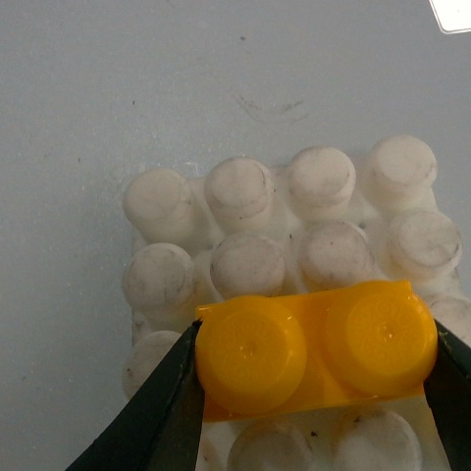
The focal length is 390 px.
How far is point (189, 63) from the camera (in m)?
0.21
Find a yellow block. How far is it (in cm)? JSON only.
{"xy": [357, 343], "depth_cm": 8.4}
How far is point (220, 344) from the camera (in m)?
0.08
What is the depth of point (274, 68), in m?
0.20
